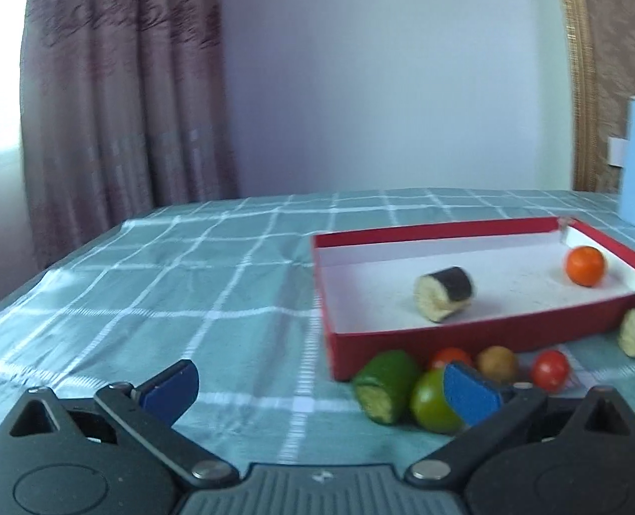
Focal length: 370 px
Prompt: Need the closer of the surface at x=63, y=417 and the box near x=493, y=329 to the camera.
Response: The surface at x=63, y=417.

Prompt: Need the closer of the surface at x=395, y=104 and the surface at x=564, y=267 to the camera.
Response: The surface at x=564, y=267.

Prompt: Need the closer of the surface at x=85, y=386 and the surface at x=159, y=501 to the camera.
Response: The surface at x=159, y=501.

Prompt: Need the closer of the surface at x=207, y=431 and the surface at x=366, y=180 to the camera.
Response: The surface at x=207, y=431.

